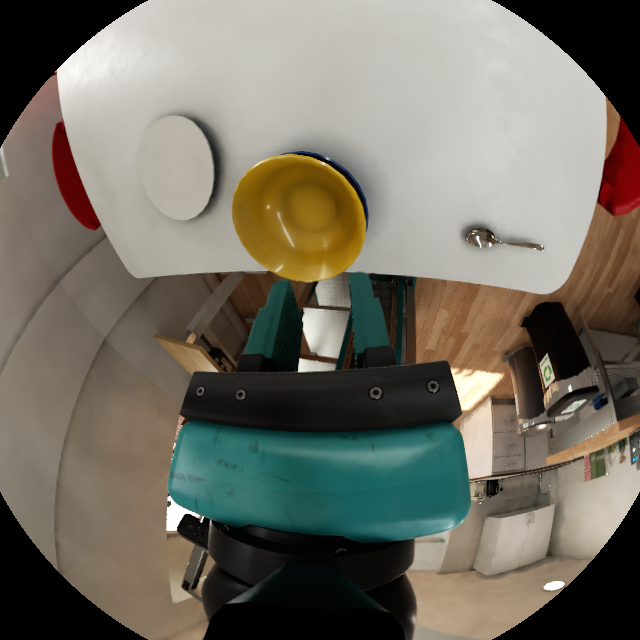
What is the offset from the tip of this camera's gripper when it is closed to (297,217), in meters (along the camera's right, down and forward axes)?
(-0.030, -0.116, 0.120)

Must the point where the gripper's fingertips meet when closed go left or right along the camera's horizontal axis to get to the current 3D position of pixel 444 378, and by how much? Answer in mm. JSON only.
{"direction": "right", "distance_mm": 36}

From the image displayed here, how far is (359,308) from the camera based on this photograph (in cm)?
9.5

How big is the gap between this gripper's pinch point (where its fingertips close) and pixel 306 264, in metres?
0.141

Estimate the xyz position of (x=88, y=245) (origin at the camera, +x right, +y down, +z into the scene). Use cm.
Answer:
(-114.4, -36.8, 59.6)

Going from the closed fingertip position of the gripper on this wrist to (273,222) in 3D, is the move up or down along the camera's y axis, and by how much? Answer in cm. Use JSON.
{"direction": "up", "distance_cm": 11.0}

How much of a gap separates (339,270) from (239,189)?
0.135 metres

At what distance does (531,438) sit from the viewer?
51.50 inches

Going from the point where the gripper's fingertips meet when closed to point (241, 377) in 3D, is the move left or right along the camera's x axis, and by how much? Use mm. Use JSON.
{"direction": "left", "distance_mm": 30}

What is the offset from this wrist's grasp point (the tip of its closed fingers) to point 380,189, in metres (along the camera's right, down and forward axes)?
(0.070, -0.145, 0.093)

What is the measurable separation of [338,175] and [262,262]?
13.7 centimetres

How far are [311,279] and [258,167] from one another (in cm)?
13.5

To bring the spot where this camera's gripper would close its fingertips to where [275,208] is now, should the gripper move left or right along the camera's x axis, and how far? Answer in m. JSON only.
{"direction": "left", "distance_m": 0.057}

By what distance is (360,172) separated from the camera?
215mm

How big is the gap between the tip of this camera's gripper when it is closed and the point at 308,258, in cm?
14.7

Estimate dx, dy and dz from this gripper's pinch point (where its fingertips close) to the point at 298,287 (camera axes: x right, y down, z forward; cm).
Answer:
(-14.6, -20.5, 131.2)

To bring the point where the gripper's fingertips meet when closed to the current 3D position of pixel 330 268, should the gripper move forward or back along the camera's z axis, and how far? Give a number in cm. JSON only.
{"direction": "forward", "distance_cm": 11.0}

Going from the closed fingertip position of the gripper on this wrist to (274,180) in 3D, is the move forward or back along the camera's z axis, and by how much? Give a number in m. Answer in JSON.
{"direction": "forward", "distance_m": 0.073}

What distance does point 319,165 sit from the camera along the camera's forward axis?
153 mm

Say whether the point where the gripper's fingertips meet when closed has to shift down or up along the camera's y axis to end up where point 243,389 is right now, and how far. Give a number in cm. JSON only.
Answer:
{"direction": "down", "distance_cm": 3.5}
